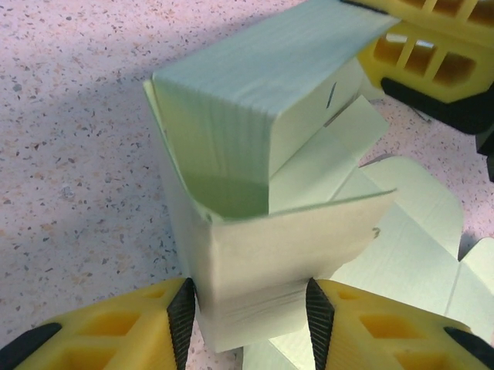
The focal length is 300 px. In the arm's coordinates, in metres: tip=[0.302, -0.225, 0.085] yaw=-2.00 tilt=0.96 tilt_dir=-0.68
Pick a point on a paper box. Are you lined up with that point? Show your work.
Paper box: pixel (270, 231)
Going straight down, the gripper lands at: (251, 294)
Gap right in the image ~ -0.009 m, after correcting for the viewing angle (in raw pixels, the point is right of the landing spot)
Gap up in the image ~ 0.009 m
Image right, in the arm's axes = (cos(yaw), sin(yaw)) = (cos(-2.00), sin(-2.00)) = (-0.416, -0.909)
Image up, in the arm's axes = (-sin(yaw), cos(yaw)) = (0.909, -0.416)
Move = gap right * image right + gap up * image up = -0.009 * (-0.416, -0.909) + 0.009 * (0.909, -0.416) = (0.012, 0.004) m
Goal = tip + move = (0.302, -0.225) + (0.012, 0.004) = (0.314, -0.221) m
Distance to move = sqrt(0.012**2 + 0.004**2) = 0.013 m
Lined up (within 0.02 m)? 0.013 < 0.02, so yes
